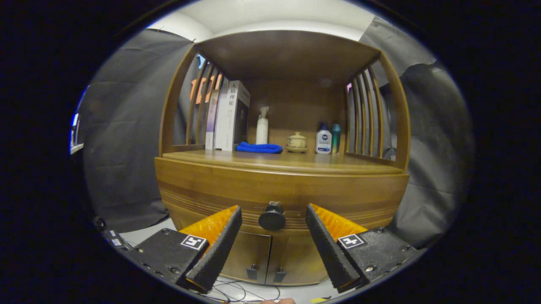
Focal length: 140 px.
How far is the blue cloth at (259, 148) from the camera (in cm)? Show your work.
True size ≈ 14.2 cm
Edges: (237, 146), (282, 150)
Size in the image = sqrt((282 - 237)^2 + (150 - 146)^2) = 45 px
Depth = focal length * true size / size in the image = 140 * 14.2 / 45 = 44.2 cm
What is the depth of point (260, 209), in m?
0.208
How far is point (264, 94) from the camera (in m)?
0.530
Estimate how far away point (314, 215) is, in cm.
11.8
